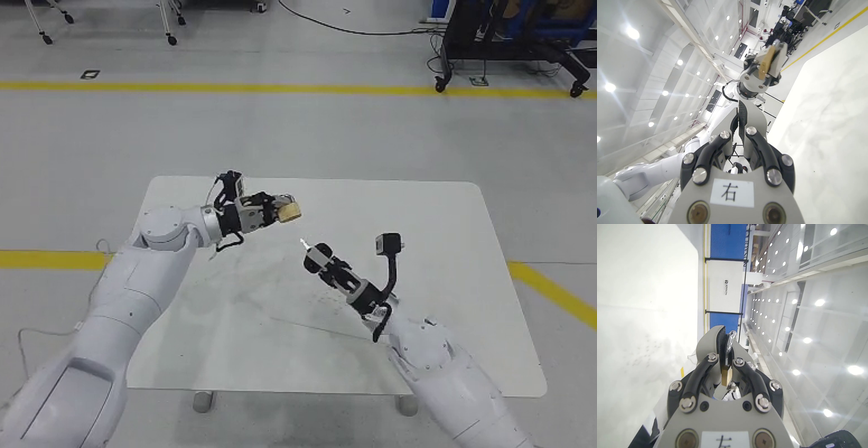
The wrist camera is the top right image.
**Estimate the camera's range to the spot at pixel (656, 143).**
4.27 metres.

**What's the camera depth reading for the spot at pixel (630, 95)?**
2.67 metres.

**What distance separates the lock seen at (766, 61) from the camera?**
0.16 metres.

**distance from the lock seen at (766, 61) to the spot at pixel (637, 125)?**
4.49 metres.

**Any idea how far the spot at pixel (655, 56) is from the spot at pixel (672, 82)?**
1.04 metres.

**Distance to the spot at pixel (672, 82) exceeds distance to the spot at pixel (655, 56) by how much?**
0.89 metres.

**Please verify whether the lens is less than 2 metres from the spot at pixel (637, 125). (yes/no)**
No.

